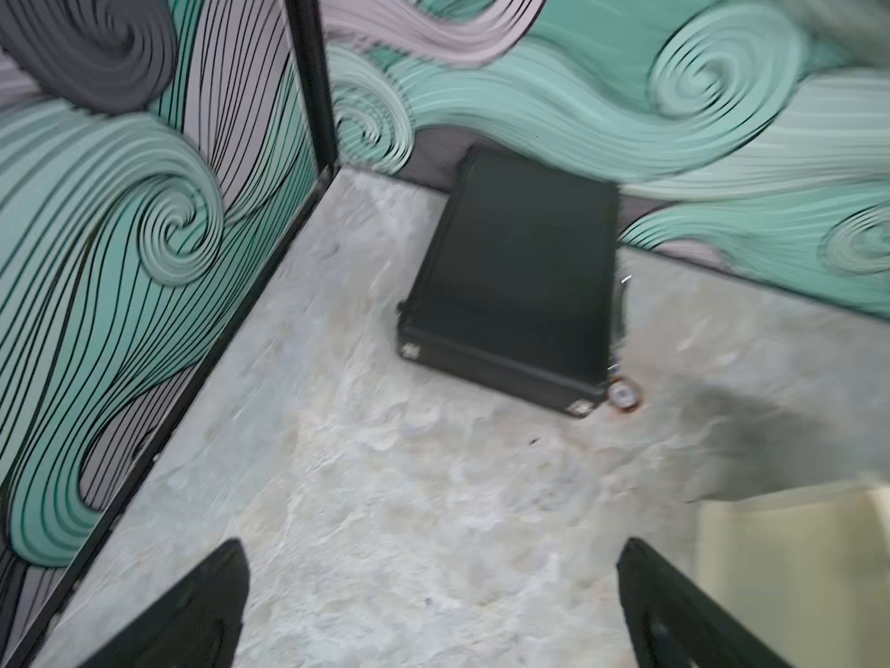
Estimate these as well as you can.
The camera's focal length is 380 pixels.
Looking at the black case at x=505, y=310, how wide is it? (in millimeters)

My estimate is 193 millimeters.

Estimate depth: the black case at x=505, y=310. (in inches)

Estimated at 14.7 inches.

